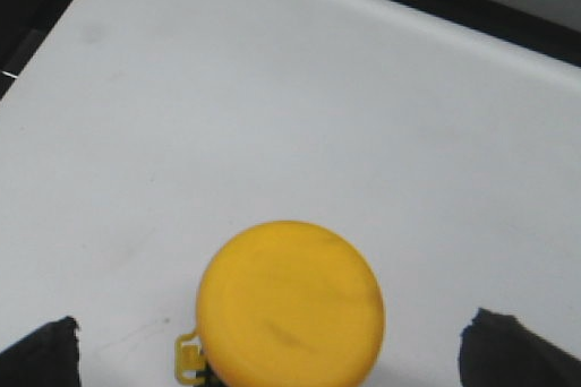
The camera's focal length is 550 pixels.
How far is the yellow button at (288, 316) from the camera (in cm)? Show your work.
True size ≈ 3.7 cm
Edge pixels: (197, 316), (383, 316)
Size in pixels = 383 − 197 = 186 px
Depth = focal length × true size ÷ size in pixels = 550 × 3.7 ÷ 186 = 10.9 cm
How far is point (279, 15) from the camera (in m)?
0.239
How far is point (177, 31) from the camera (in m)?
0.228
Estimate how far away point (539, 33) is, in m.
0.249
